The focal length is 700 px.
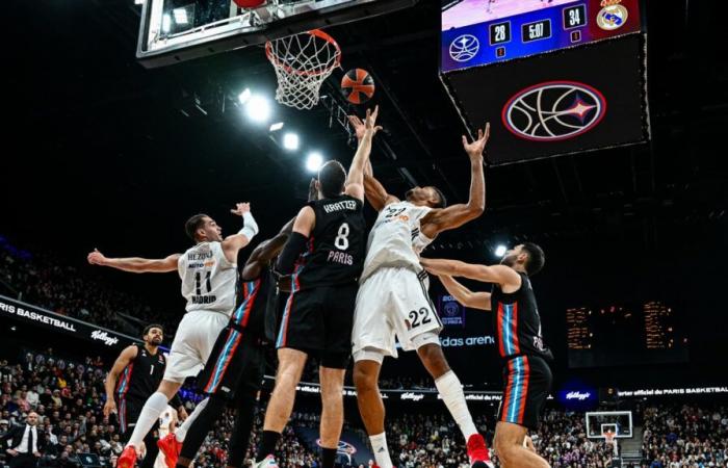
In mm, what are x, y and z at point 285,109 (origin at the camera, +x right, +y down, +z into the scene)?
(-1755, -2778, 15602)

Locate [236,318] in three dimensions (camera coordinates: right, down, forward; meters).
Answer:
(-0.89, 0.59, 4.88)

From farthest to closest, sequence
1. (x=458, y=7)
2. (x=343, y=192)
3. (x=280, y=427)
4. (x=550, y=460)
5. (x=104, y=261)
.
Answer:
1. (x=550, y=460)
2. (x=458, y=7)
3. (x=104, y=261)
4. (x=343, y=192)
5. (x=280, y=427)

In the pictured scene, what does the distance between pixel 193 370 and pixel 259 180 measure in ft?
46.8

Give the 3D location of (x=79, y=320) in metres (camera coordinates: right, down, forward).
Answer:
(-7.33, 2.24, 17.98)

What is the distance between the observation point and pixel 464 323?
28203 mm

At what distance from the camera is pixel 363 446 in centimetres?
2775

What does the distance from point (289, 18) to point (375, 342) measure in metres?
3.72

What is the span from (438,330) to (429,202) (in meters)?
1.20

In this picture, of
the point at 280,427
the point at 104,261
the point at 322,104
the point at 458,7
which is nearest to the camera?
the point at 280,427

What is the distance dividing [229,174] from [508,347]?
1506 centimetres

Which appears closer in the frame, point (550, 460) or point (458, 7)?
point (458, 7)

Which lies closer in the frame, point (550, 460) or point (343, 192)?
point (343, 192)

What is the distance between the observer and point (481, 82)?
362 inches

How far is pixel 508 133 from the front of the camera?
10977 millimetres

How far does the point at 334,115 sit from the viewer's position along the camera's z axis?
50.1ft

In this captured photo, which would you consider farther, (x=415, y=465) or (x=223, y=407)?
(x=415, y=465)

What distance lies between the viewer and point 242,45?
6.95 meters

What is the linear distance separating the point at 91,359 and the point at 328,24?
55.1 ft

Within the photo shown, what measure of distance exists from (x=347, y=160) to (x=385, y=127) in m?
1.79

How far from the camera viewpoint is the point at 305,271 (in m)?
4.30

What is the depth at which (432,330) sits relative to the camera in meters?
4.32

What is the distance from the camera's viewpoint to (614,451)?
870 inches
